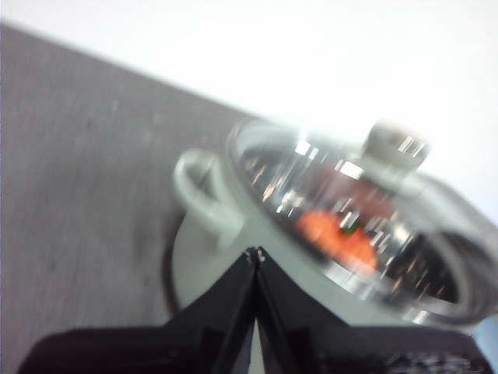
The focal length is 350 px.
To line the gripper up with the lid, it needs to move 154 mm right.
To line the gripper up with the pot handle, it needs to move 44 mm left.
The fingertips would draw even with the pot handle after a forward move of 138 mm.
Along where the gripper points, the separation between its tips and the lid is 200 mm.
